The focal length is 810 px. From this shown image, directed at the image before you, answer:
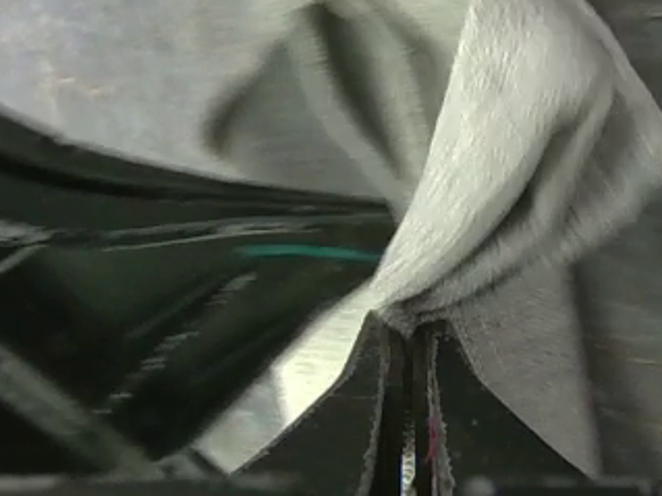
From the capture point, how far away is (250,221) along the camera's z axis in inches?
7.17

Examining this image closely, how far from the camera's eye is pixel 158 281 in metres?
0.180

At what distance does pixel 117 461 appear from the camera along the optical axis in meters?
0.185

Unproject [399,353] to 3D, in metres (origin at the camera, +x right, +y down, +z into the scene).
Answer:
(0.010, 0.016, 0.121)

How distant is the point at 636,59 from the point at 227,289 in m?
0.101

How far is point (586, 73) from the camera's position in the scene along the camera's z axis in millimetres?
131

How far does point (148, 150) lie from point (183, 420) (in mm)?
174

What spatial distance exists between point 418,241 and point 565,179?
2.7 cm

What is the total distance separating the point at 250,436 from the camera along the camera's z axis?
1.208 feet

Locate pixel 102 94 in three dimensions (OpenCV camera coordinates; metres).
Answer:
(-0.097, -0.067, 0.360)

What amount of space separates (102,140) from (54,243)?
0.755ft

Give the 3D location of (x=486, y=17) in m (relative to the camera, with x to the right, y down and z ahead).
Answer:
(0.027, -0.040, 0.137)

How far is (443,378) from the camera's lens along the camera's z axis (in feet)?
0.354

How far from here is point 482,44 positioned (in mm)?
135

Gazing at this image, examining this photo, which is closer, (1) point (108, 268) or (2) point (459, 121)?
(2) point (459, 121)

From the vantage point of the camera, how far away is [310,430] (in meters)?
0.093

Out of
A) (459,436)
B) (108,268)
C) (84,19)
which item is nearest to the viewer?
(459,436)

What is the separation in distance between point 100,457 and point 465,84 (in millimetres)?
113

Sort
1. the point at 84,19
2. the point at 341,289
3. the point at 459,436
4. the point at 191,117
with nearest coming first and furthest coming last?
the point at 459,436
the point at 341,289
the point at 191,117
the point at 84,19

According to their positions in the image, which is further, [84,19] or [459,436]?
[84,19]

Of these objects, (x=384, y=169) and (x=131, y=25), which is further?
(x=131, y=25)

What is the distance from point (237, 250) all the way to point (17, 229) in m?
0.045

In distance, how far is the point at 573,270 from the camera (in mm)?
168
